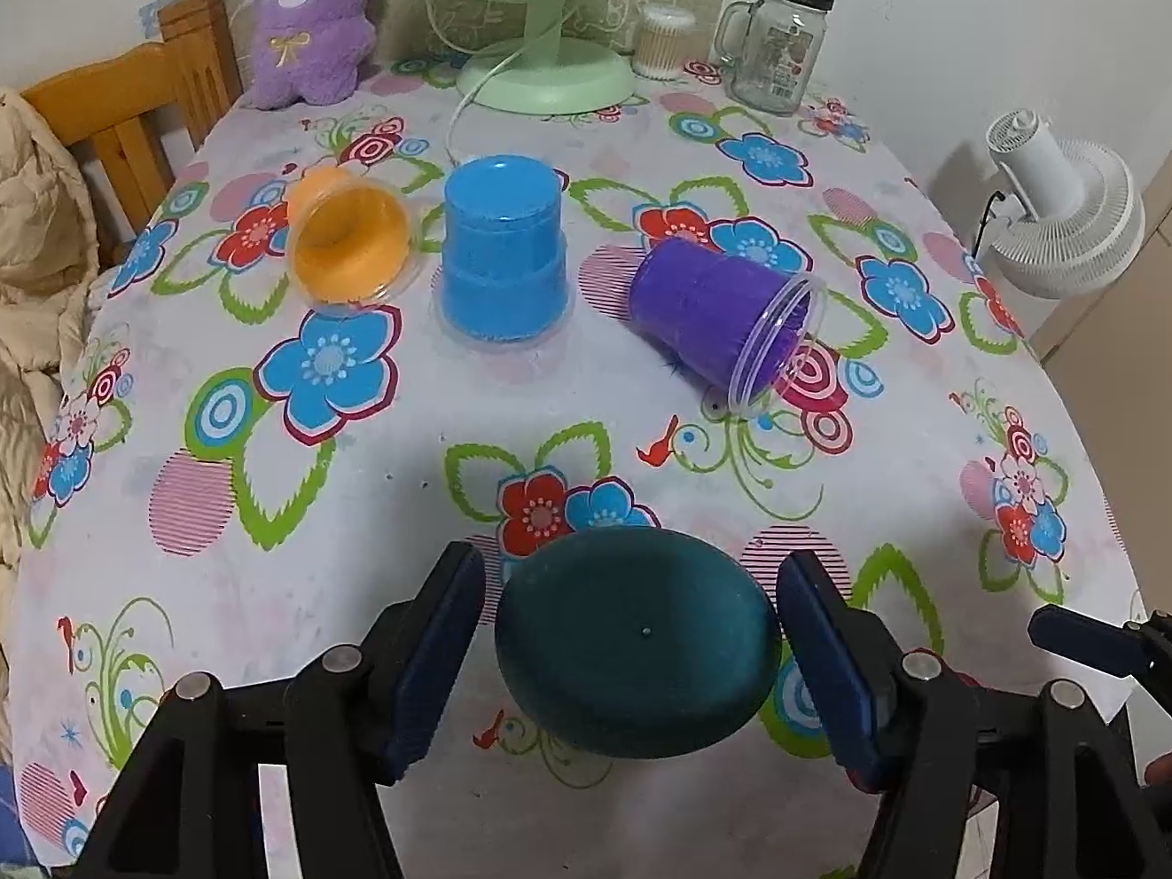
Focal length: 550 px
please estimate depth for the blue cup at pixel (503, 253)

22.8 cm.

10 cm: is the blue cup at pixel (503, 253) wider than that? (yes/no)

No.

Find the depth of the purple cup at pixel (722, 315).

23.1 cm.

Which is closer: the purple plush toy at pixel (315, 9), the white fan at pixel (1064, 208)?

The purple plush toy.

